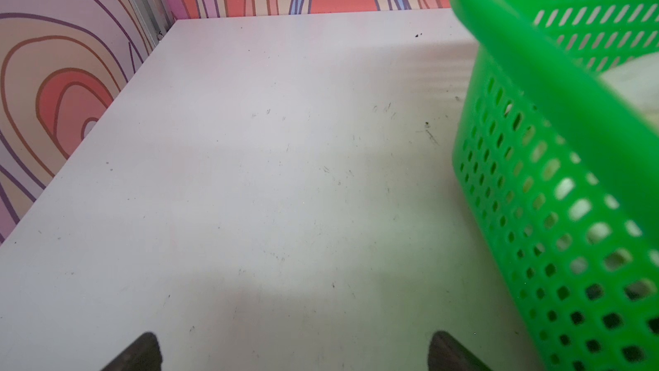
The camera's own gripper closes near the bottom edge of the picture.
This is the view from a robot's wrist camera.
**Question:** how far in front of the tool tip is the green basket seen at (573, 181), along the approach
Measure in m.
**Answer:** 0.025

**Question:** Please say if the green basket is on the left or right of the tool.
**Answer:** right

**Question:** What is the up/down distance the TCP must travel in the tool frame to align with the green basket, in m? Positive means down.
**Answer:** -0.048

